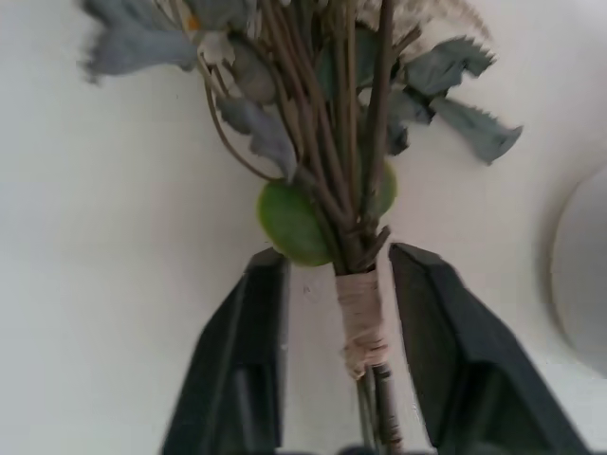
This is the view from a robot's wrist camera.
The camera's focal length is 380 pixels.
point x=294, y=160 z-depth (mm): 99
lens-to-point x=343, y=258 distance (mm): 104
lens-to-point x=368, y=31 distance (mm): 106
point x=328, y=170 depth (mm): 100
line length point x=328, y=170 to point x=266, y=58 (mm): 34
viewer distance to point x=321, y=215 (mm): 102
